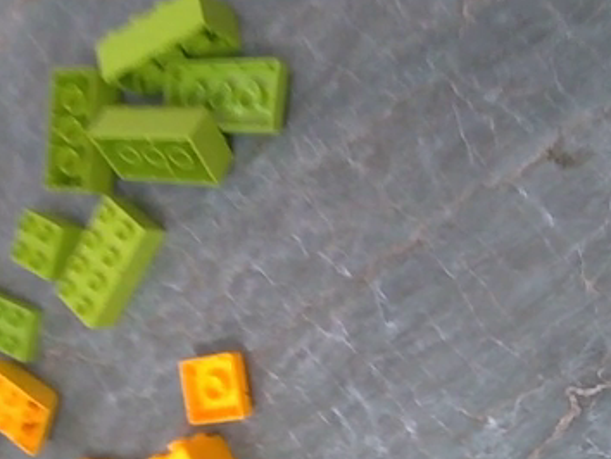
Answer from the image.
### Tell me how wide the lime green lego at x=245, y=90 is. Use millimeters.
35 mm or so.

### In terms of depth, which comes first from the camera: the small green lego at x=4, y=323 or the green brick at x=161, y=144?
Pretty sure it's the green brick.

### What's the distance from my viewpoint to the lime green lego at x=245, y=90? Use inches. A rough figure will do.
The depth is 12 in.

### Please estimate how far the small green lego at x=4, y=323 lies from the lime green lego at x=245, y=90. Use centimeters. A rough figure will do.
Approximately 21 cm.

